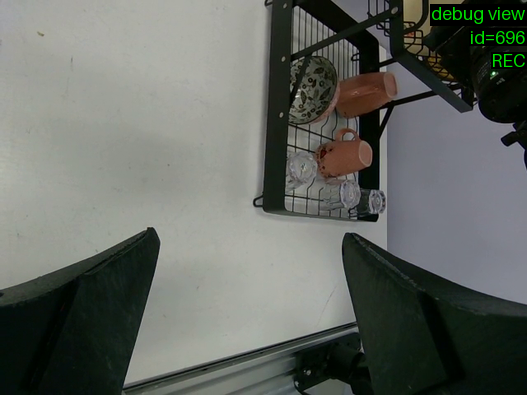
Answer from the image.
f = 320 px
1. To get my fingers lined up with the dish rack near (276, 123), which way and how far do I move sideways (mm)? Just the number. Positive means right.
24
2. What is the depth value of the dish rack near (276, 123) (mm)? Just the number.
515
